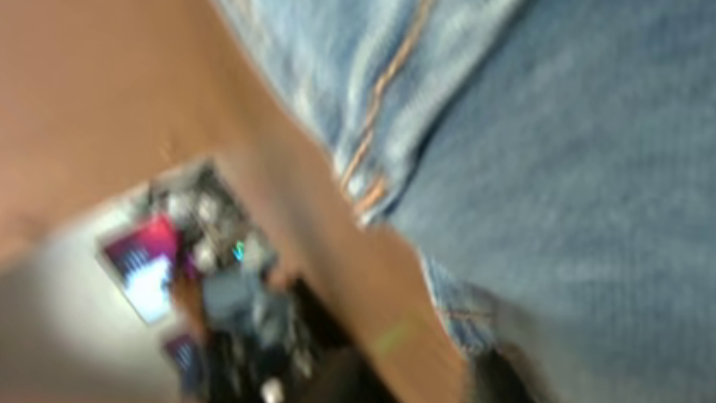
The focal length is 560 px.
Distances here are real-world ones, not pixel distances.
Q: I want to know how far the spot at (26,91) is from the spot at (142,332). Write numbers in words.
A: Three hundred eight centimetres
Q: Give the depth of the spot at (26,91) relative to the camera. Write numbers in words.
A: Eighty-three centimetres
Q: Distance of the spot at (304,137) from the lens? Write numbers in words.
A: Thirty-one centimetres
